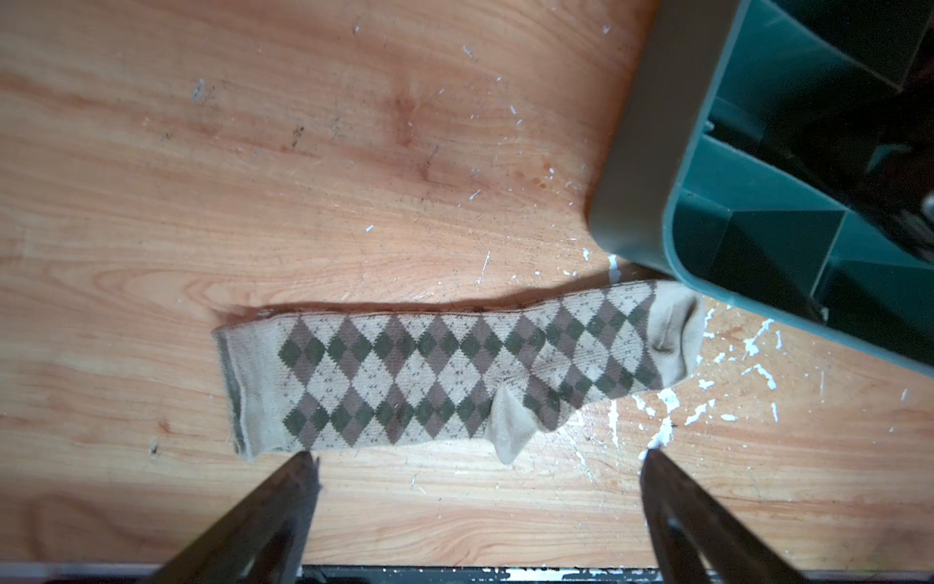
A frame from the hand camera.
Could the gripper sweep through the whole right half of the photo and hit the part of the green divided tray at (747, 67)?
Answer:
yes
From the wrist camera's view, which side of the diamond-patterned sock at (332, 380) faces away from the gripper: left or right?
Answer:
left
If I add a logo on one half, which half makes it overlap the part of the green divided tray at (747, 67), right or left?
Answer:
right
